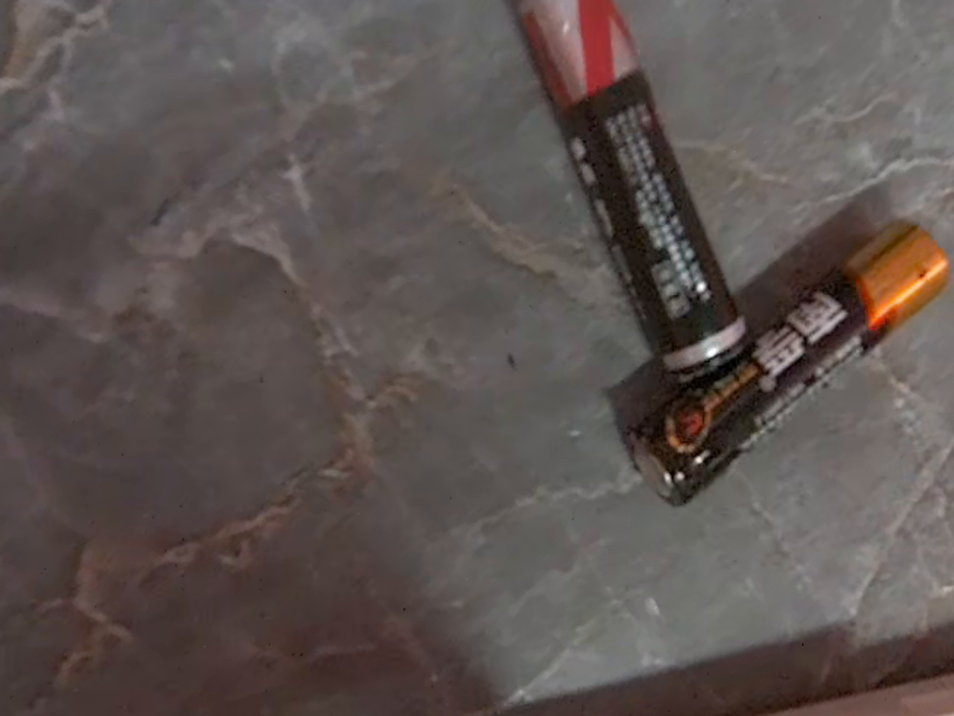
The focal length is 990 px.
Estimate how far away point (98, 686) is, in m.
0.102
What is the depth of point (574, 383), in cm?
11.5
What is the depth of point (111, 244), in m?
0.099
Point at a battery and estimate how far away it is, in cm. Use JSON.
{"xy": [720, 414], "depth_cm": 11.1}
